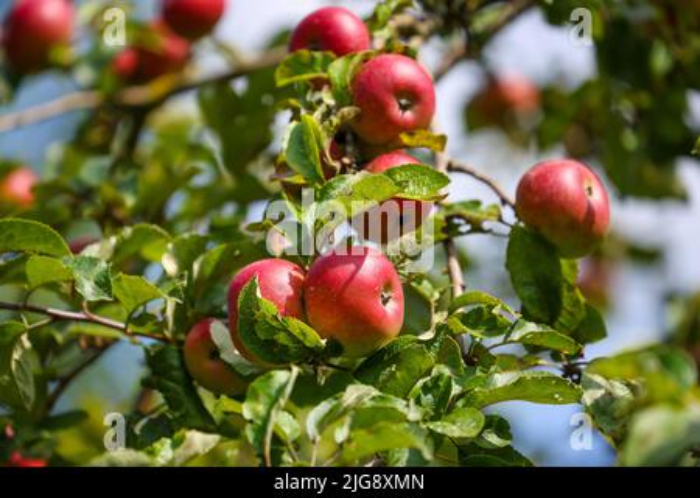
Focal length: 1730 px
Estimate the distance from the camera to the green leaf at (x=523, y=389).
Roughly 117 cm

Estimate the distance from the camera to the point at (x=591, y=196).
Roughly 133 cm

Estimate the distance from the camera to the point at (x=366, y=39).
Roughly 138 cm

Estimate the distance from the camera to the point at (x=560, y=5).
Roughly 156 cm

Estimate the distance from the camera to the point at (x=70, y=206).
Roughly 170 cm

